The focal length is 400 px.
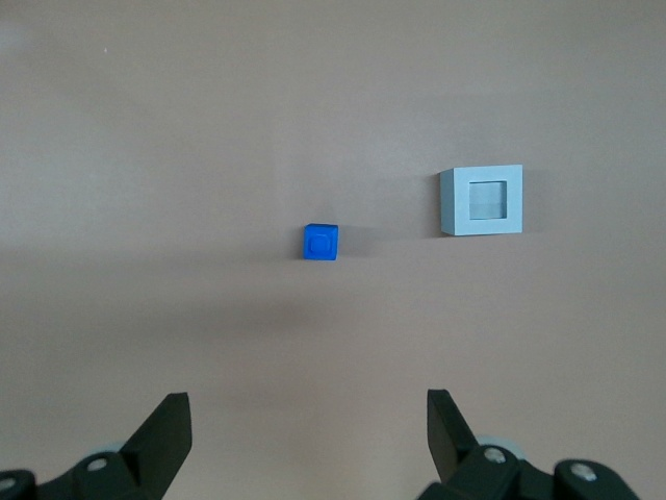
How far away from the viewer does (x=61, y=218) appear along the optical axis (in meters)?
0.626

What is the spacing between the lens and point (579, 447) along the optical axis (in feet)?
2.144

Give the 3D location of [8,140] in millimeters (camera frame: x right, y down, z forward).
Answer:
(-509, -171, 614)

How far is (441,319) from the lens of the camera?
0.634 metres

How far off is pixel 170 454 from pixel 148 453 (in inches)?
0.84

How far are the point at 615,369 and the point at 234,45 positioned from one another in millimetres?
780

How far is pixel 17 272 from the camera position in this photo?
0.637m

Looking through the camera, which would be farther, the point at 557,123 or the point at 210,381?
the point at 210,381

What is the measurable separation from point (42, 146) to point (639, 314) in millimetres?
971

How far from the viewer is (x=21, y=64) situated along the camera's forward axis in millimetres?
601

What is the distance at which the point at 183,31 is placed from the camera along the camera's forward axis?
592 mm

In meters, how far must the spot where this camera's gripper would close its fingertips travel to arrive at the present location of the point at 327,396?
0.529

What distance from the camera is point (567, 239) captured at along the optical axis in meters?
0.616

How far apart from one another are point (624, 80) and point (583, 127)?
0.088 m

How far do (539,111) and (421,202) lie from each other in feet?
0.722

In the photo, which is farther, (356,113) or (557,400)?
(557,400)

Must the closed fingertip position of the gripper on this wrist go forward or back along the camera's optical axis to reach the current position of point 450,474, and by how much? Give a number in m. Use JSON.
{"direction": "back", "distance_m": 0.042}

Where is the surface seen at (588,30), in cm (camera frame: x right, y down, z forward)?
(36.8, -32.2, 58.2)

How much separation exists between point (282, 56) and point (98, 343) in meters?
0.539

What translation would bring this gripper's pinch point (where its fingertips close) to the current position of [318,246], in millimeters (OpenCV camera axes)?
(-16, -59, 395)

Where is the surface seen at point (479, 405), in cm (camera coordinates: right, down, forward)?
(23.0, 25.2, 64.9)

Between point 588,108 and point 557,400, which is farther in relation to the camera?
point 557,400

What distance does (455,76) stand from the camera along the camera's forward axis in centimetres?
59.3

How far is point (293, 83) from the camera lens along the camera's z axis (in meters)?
0.598

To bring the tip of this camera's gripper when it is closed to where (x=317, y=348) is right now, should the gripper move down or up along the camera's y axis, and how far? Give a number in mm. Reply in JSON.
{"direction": "down", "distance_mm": 103}
